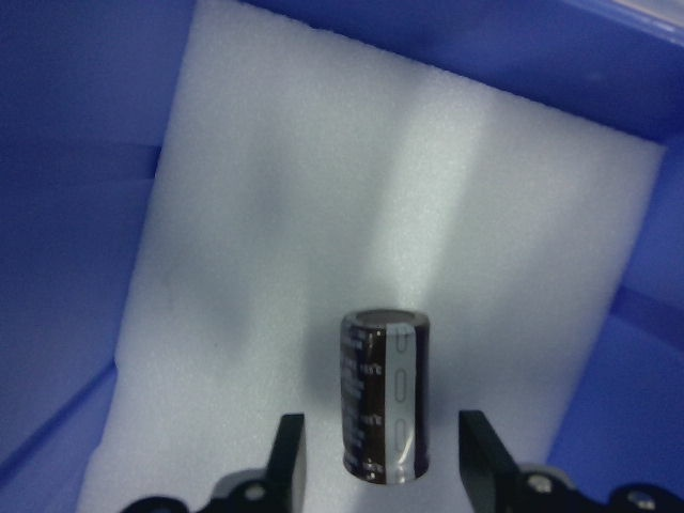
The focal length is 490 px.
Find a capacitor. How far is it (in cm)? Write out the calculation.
Pixel: (383, 342)
Edges: (383, 483), (384, 309)
Size in the image = sqrt((384 - 383)^2 + (483 - 309)^2) = 174 px
Physical size ≈ 6.4 cm
Depth = focal length * physical size / size in the image = 490 * 6.4 / 174 = 18.0 cm
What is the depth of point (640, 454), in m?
0.176
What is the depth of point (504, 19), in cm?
14.9
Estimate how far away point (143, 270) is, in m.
0.202
